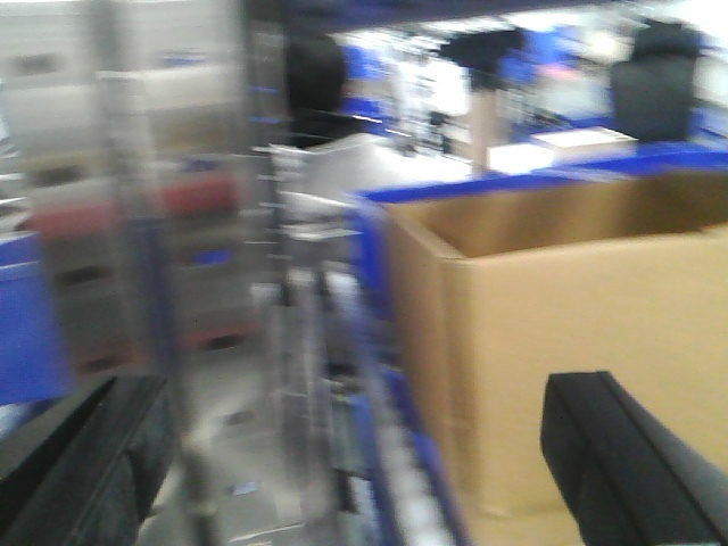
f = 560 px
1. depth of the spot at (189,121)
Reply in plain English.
The spot at (189,121) has a depth from the camera of 26.7 cm.
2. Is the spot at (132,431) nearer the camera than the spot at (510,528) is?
yes
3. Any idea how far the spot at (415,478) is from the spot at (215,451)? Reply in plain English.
A straight line from the spot at (415,478) to the spot at (215,451) would be 17.0 cm long.
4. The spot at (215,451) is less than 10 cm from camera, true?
no
